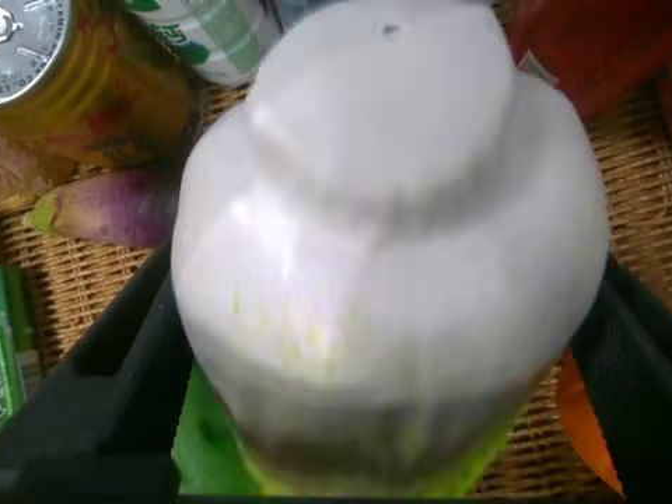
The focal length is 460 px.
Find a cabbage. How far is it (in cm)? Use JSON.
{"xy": [382, 240], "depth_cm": 6.5}
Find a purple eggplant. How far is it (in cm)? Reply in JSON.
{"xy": [111, 210], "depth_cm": 20.6}
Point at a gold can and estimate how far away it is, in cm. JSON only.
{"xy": [14, 56], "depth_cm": 15.0}
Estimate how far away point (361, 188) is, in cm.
6.3
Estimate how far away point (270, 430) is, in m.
0.08
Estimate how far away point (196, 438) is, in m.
0.16
